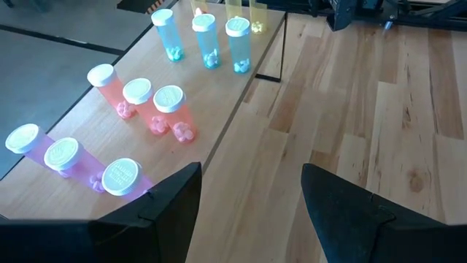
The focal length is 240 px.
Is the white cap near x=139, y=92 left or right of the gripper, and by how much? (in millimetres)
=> left by 97 mm
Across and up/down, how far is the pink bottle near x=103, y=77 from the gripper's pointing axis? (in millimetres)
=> left by 140 mm / up by 28 mm
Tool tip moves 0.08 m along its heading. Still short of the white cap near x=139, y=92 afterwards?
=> yes
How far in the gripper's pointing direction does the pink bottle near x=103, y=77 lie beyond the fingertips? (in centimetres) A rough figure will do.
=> approximately 14 cm
